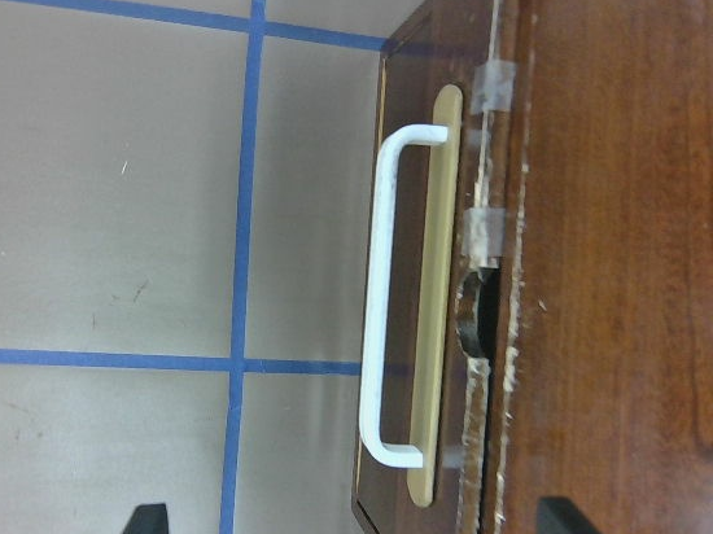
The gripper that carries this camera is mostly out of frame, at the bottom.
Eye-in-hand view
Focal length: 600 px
Input: Please check if the fingers are aligned to the handle within 2 centimeters. (Y/N)
Output: N
Input: What's the depth to the handle? (Unit: cm) Tell me briefly.
Output: Around 29.8 centimeters.
